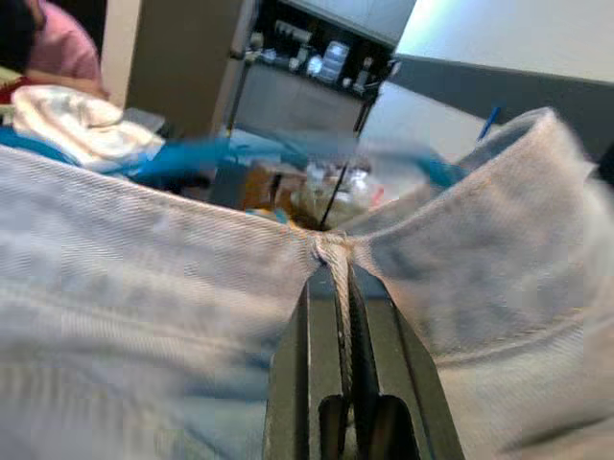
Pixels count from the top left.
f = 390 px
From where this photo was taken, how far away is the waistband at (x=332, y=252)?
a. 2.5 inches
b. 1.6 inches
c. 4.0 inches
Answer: c
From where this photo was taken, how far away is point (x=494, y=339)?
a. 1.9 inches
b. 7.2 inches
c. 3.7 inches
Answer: c
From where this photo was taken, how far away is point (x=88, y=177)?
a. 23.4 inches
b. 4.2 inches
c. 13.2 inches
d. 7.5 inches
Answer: b
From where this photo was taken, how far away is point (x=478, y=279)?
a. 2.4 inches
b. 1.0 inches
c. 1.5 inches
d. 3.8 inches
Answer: d
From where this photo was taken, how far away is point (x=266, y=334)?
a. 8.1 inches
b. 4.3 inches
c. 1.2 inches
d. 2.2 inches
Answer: b
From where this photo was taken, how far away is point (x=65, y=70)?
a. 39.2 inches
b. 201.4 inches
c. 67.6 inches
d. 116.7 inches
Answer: a
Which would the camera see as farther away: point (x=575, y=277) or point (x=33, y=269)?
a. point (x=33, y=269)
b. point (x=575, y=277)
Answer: a
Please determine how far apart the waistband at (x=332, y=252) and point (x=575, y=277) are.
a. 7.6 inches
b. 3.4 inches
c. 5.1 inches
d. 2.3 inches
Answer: d
